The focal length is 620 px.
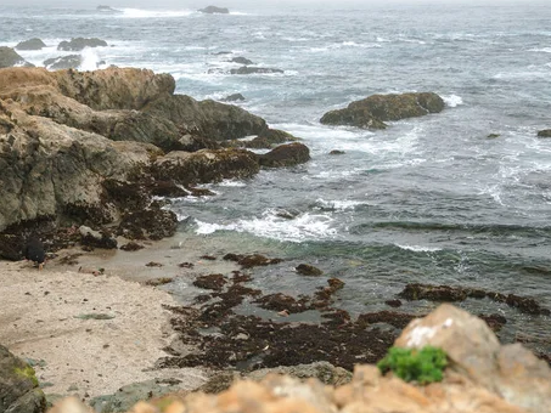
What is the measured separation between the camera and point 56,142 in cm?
3082

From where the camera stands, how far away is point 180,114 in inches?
1778

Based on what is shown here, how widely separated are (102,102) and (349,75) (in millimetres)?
41014

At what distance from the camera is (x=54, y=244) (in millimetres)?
27681

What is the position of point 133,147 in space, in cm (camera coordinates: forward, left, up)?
(3728, 864, 358)

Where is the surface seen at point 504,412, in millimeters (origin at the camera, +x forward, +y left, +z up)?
(7847, -2828, -2551)

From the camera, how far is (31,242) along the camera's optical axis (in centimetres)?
2617

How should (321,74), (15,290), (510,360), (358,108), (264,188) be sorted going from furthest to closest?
(321,74) > (358,108) > (264,188) > (15,290) > (510,360)

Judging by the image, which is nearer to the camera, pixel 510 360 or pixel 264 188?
pixel 510 360

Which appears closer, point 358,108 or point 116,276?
point 116,276

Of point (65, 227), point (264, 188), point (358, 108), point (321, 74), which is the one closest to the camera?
point (65, 227)

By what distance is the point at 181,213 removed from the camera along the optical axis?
33.0m

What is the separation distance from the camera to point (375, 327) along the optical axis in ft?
73.3

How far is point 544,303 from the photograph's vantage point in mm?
24185

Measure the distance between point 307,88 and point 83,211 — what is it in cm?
4361

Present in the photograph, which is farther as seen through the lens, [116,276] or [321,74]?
[321,74]

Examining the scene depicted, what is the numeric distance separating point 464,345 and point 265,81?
66696mm

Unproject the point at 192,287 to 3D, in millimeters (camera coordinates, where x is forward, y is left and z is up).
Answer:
(25123, 3359, -3281)

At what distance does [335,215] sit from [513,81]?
47945 millimetres

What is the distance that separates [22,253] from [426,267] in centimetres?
1744

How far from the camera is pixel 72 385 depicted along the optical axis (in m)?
16.7

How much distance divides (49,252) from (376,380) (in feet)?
71.5

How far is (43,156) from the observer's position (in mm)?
29745
